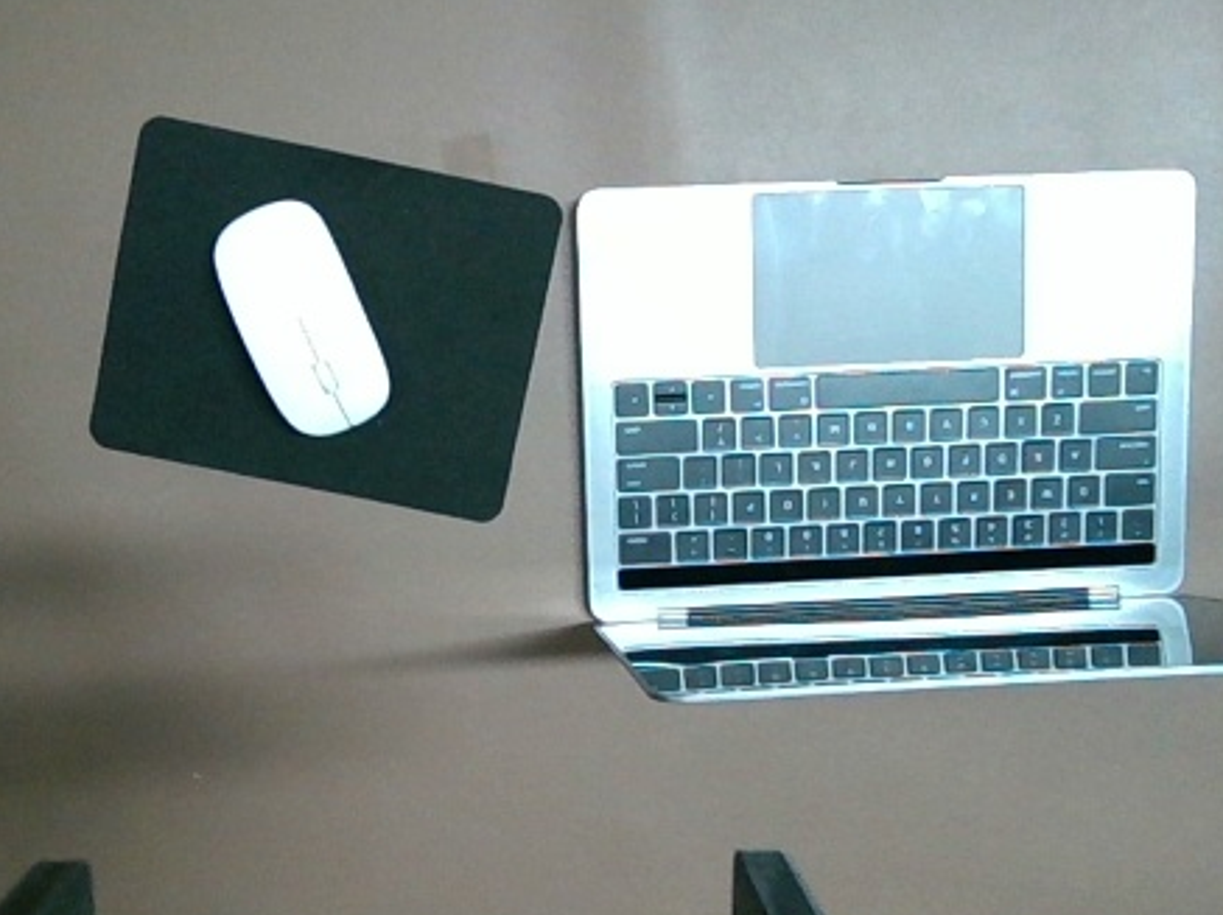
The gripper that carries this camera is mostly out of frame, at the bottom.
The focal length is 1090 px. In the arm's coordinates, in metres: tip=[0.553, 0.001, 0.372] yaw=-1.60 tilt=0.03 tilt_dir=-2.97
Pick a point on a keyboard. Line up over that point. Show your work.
Keyboard: at (936, 471)
Spot straight below the gripper: (462, 505)
Error right in the picture ≈ 0.235 m
Error up in the picture ≈ 0.011 m
Picture right, in the arm's axes = (cos(yaw), sin(yaw)) = (cos(-1.60), sin(-1.60)) = (-0.029, -1.000)
Picture up, in the arm's axes = (-sin(yaw), cos(yaw)) = (1.000, -0.029)
Move = error right × picture right + error up × picture up = 0.235 × (-0.029, -1.000) + 0.011 × (1.000, -0.029) = (0.004, -0.235) m
New position = tip + move = (0.553, 0.001) + (0.004, -0.235) = (0.557, -0.234) m
Length of the move = √(0.004² + (-0.235)²) = 0.235 m
Lined up already (within 0.02 m)? 0.235 ≥ 0.02, so no
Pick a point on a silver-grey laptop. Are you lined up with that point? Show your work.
Silver-grey laptop: at (885, 409)
Spot straight below the gripper: (462, 505)
Error right in the picture ≈ 0.209 m
Error up in the picture ≈ 0.042 m
Picture right, in the arm's axes = (cos(yaw), sin(yaw)) = (cos(-1.60), sin(-1.60)) = (-0.029, -1.000)
Picture up, in the arm's axes = (-sin(yaw), cos(yaw)) = (1.000, -0.029)
Move = error right × picture right + error up × picture up = 0.209 × (-0.029, -1.000) + 0.042 × (1.000, -0.029) = (0.036, -0.210) m
New position = tip + move = (0.553, 0.001) + (0.036, -0.210) = (0.589, -0.209) m
Length of the move = √(0.036² + (-0.210)²) = 0.213 m
Lined up (within 0.02 m)? 0.213 ≥ 0.02, so no
